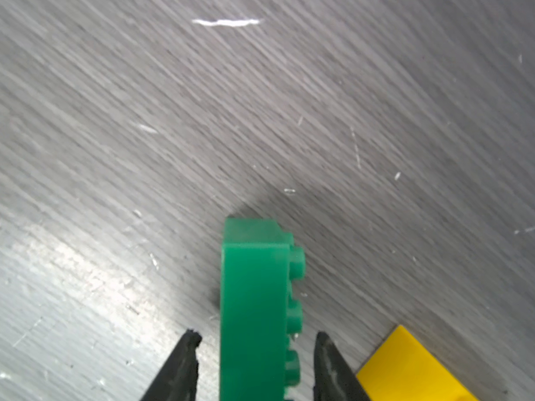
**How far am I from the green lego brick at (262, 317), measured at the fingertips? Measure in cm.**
approximately 3 centimetres

